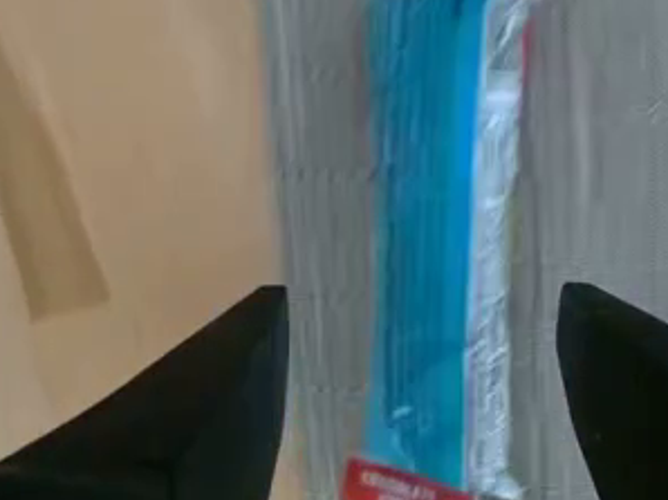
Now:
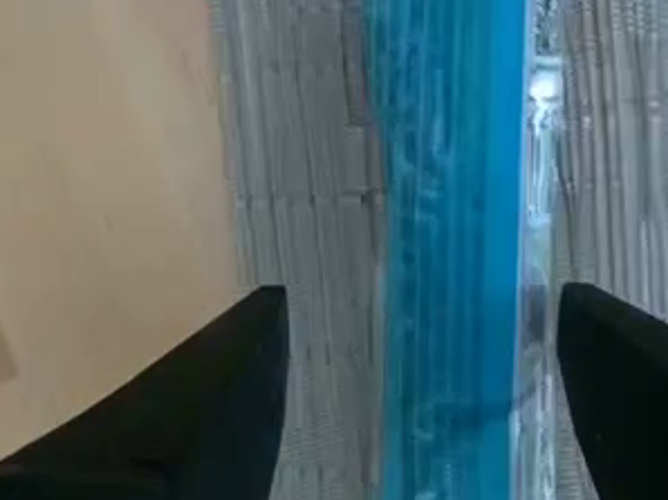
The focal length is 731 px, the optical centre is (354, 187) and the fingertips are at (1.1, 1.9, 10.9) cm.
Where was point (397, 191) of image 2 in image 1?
[384, 173]
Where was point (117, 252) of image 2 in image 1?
[186, 206]
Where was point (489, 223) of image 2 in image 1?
[450, 202]
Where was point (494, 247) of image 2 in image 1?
[453, 221]
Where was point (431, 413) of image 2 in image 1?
[406, 346]
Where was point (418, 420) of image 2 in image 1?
[396, 350]
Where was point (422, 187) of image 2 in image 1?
[403, 170]
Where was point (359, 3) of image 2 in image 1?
[365, 20]
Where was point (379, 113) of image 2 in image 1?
[376, 109]
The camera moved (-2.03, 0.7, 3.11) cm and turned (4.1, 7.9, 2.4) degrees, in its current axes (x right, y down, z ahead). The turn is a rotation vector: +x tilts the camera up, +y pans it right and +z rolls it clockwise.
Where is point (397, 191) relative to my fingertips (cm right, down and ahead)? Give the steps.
In image 1: (384, 173)
Lens distortion: small
Corrected for the turn = (384, 173) rotated by (-4.1, -7.9, -2.4) degrees = (283, 226)
Shift in x = 283 - 397 = -114 px
Pixels from centre = 283 - 354 = -71 px
Depth = (focal length * move right - pixels from centre * move ahead) / shift = (731 * (-2.03) - (-71) * 3.11) / (-114) = (-1483.93 - (-220.81)) / (-114) = -1263.12 / (-114) = 11.1 cm
Right of the camera = (x - centre x) * depth / focal length = (397 - 354) * 11.1 / 731 = 0.7 cm
Down from the camera = (y - centre y) * depth / focal length = (191 - 187) * 11.1 / 731 = 0.1 cm
From the fingertips = (right, down, depth) - fingertips = (0.7, 0.1, 11.1) - (1.1, 1.9, 10.9) = (-0.4, -1.8, 0.2) cm
Between the fingers? maybe
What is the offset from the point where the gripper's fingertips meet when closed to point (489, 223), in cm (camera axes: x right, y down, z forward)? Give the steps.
In image 1: (450, 202)
Lens distortion: small
Corrected for the turn = (450, 202) rotated by (-4.1, -7.9, -2.4) degrees = (350, 252)
Shift in x = 350 - 489 = -139 px
Pixels from centre = 350 - 354 = -4 px
Depth = (focal length * move right - pixels from centre * move ahead) / shift = (731 * (-2.03) - (-4) * 3.11) / (-139) = (-1483.93 - (-12.44)) / (-139) = -1471.49 / (-139) = 10.6 cm
Right of the camera = (x - centre x) * depth / focal length = (489 - 354) * 10.6 / 731 = 2.0 cm
Down from the camera = (y - centre y) * depth / focal length = (223 - 187) * 10.6 / 731 = 0.5 cm
From the fingertips = (right, down, depth) - fingertips = (2.0, 0.5, 10.6) - (1.1, 1.9, 10.9) = (0.9, -1.4, -0.3) cm
Between the fingers? maybe
